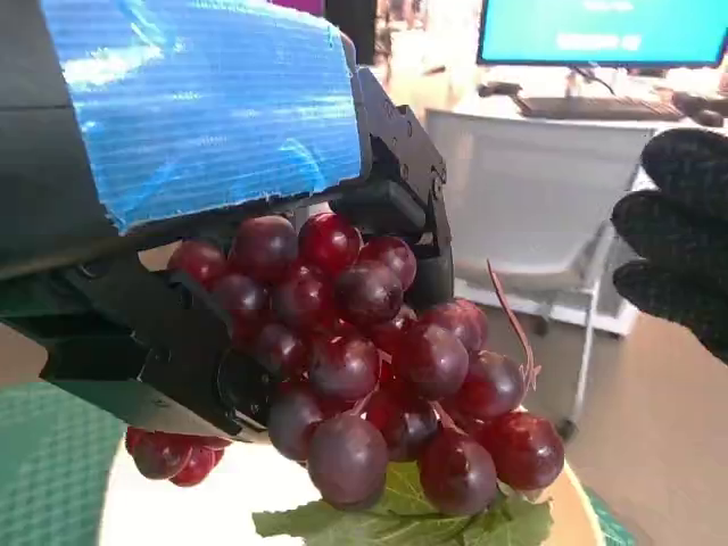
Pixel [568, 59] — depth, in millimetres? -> Looks like 1231 millimetres.
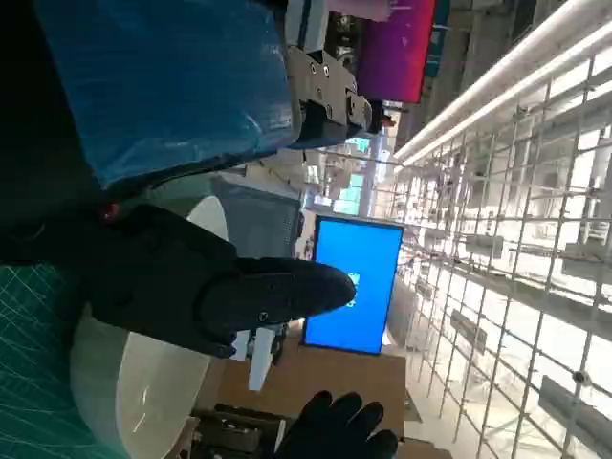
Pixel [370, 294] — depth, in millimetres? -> Looks like 1647 millimetres.
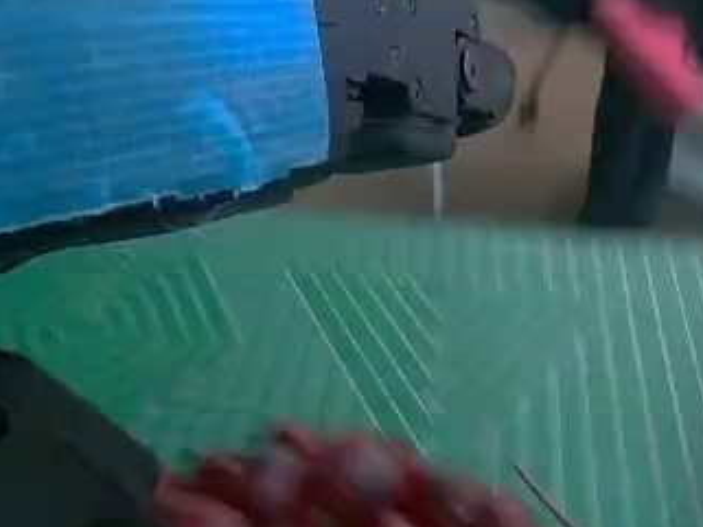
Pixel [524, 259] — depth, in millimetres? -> Looks like 370 millimetres.
